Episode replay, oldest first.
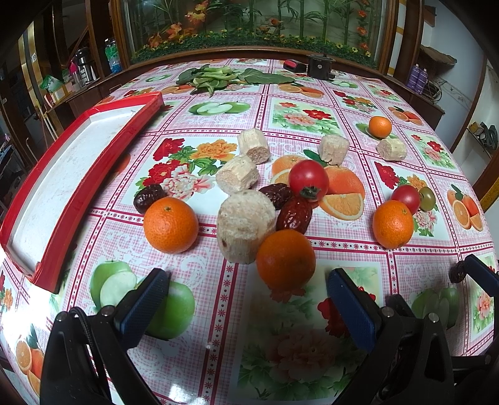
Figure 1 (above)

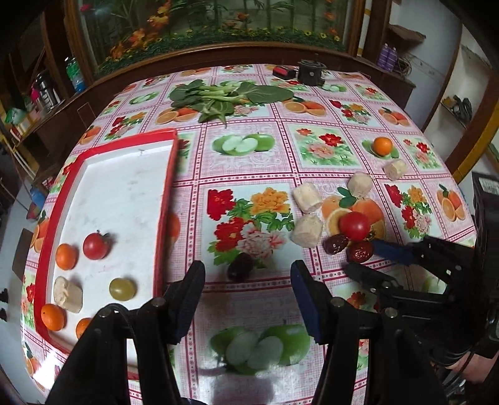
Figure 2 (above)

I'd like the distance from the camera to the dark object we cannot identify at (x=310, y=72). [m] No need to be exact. 0.35 metres
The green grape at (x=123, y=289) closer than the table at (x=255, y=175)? Yes
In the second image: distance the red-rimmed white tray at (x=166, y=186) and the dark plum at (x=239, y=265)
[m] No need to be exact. 0.11 metres
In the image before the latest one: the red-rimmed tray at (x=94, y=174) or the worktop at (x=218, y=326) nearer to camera The worktop
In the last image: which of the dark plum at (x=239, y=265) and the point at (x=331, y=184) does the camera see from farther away The point at (x=331, y=184)
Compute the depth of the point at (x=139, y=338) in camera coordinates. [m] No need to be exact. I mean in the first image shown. 0.07 metres
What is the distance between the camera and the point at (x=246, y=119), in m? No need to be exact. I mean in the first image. 0.21 metres
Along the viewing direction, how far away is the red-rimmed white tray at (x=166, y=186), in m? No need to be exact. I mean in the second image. 0.18 metres
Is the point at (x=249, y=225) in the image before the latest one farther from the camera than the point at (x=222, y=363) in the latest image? No
